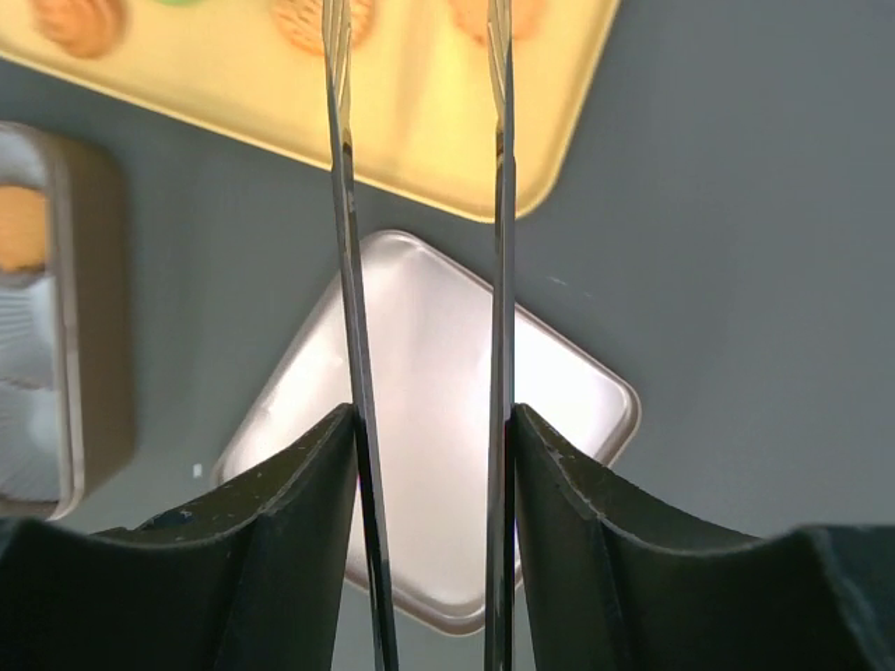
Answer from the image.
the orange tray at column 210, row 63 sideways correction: 11.5 centimeters to the left.
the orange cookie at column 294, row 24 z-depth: 26.3 centimeters.
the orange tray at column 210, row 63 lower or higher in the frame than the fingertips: Higher.
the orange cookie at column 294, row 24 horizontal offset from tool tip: 7.0 centimeters to the left.
